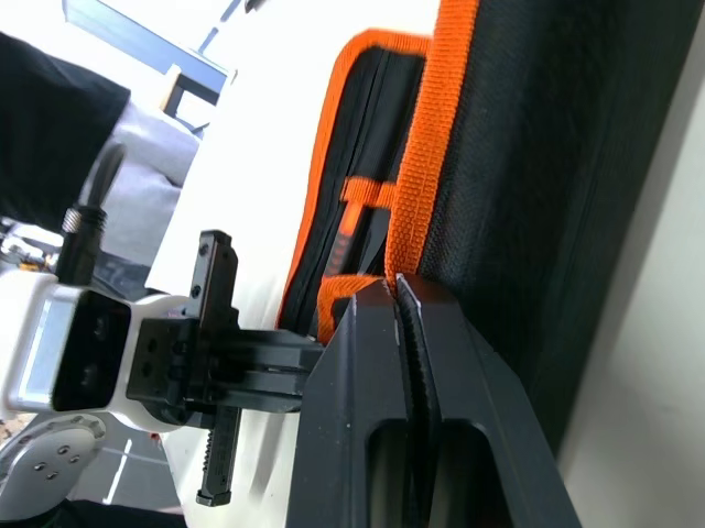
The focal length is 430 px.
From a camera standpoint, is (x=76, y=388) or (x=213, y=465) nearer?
(x=76, y=388)

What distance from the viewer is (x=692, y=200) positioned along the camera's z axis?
0.10 meters

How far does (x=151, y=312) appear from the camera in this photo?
175 millimetres

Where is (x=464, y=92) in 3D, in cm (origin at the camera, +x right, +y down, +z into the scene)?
(2.7, -4.0, 10.3)

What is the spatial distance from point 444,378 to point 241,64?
74.1 cm

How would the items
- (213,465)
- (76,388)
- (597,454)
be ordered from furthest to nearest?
(213,465), (76,388), (597,454)

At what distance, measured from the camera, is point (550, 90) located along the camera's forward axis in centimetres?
9.8

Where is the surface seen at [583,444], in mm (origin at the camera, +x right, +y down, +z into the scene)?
(52, 42, 96)

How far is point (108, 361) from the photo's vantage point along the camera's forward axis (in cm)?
15.2

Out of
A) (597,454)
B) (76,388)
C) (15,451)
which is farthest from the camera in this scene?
(15,451)

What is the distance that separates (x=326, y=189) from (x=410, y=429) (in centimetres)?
15.6

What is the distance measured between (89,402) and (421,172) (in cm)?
13.7

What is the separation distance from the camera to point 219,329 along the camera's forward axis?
191 mm

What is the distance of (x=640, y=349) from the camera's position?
0.09 meters

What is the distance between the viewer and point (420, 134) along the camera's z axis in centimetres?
10.5

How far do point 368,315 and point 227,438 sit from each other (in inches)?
5.98

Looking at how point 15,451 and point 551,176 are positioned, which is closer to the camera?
point 551,176

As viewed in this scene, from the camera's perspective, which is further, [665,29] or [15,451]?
[15,451]

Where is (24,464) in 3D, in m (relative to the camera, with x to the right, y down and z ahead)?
(-0.196, 0.123, 0.251)

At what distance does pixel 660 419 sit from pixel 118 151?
0.683 feet

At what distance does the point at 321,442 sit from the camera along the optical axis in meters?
0.06

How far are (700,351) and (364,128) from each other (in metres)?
0.15

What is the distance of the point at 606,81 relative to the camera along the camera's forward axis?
10.0 cm
